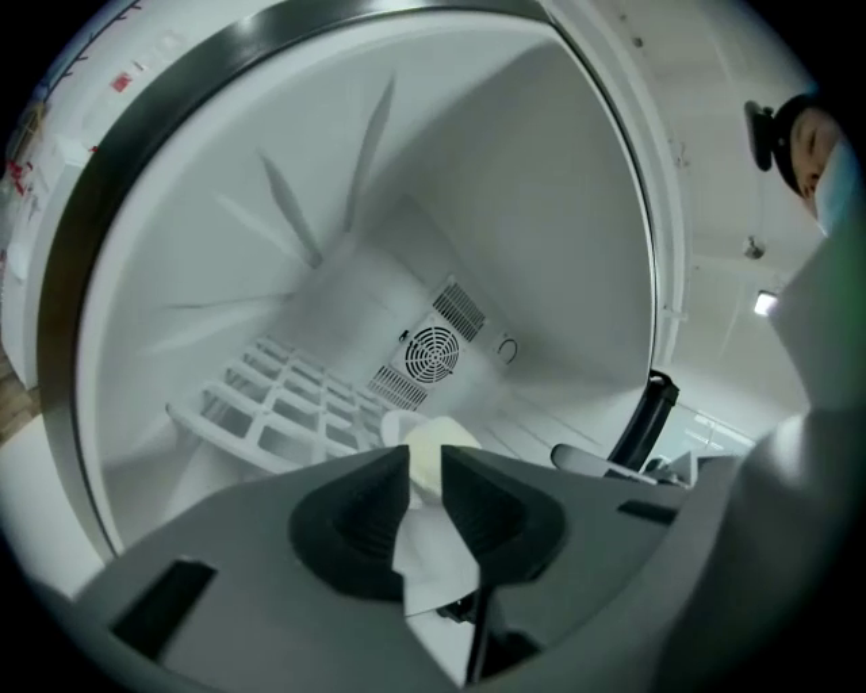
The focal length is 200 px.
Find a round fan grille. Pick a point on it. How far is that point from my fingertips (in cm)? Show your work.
Where the fingertips would meet: pixel (445, 439), depth ~ 11.0 cm
Round fan grille: pixel (435, 349), depth ~ 27.3 cm
Ahead = object depth - fingertip depth = 27.3 - 11.0 = 16.3 cm
Right of the fingertips ~ -0.4 cm
Down from the fingertips ~ -4.8 cm
Distance = sqrt(ahead**2 + right**2 + down**2) = sqrt(16.3**2 + (-0.4)**2 + (-4.8)**2) = 17.0 cm
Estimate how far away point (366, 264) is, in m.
0.214
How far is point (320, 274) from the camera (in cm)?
18.9
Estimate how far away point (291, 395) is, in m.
0.121
